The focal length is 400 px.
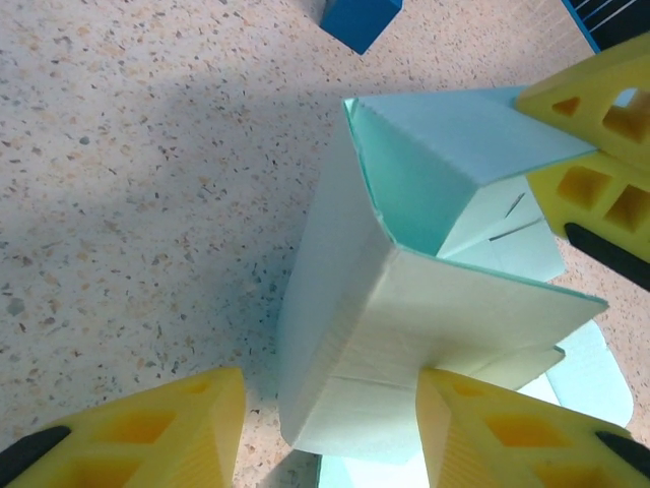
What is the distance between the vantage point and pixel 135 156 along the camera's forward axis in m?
0.15

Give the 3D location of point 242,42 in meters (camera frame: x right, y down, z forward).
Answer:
(-0.042, -0.103, 0.200)

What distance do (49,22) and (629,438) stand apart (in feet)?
0.70

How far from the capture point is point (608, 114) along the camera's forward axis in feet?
0.33

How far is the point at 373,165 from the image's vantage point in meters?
0.09

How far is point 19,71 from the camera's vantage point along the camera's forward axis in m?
0.14

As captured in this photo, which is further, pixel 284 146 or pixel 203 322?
pixel 284 146

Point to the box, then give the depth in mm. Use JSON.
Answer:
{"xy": [406, 305], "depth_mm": 74}

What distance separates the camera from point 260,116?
0.19m

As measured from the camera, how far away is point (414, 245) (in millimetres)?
87

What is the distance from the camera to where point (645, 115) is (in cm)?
9.3

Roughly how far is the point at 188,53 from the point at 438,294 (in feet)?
0.55

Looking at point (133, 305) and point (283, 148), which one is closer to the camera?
point (133, 305)

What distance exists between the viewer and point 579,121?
9.8 cm

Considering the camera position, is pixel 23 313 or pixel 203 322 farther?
pixel 203 322

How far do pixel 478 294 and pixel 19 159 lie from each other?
149mm

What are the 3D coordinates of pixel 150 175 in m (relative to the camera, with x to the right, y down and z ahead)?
(-0.068, -0.027, 0.154)

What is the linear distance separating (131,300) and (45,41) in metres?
0.10
